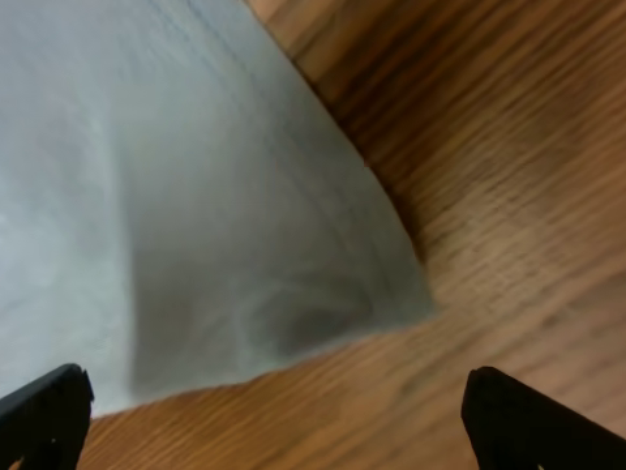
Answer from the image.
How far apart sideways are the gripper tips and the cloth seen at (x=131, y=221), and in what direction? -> 4.1 cm left.
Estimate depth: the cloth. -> 11.8 cm.
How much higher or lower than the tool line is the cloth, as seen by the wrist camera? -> 2.5 cm up.
